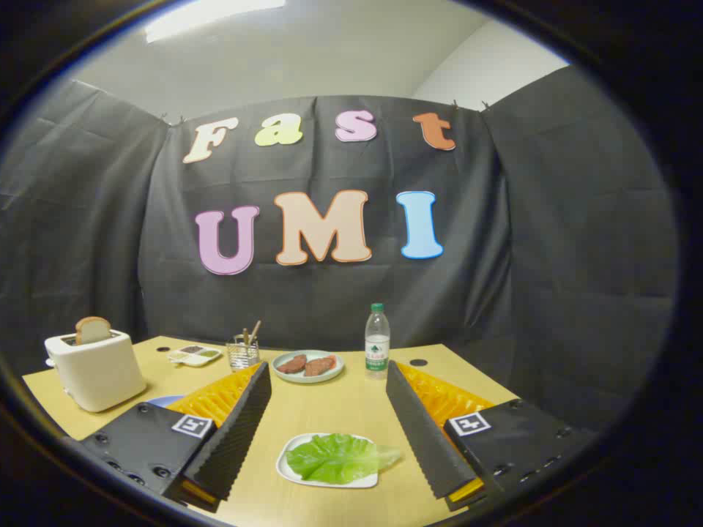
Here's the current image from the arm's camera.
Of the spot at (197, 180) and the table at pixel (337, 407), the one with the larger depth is the spot at (197, 180).
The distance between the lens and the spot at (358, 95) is 105.8 cm.
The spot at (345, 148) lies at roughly 101.8 cm from the camera.
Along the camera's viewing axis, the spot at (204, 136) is 100.4 cm out.
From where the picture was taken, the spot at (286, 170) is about 99.8 cm away.
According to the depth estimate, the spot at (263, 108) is 103.6 cm from the camera.
